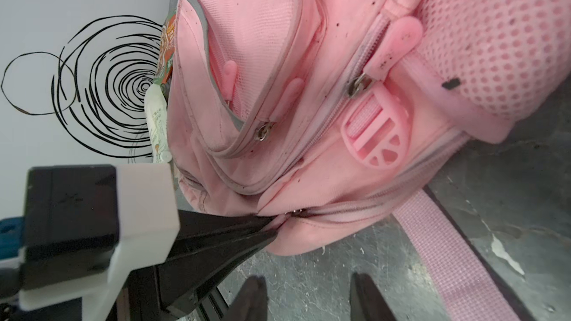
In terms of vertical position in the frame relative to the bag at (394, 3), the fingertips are further down.
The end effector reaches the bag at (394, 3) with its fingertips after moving 3.6 cm to the right, 7.6 cm up and 5.9 cm forward.
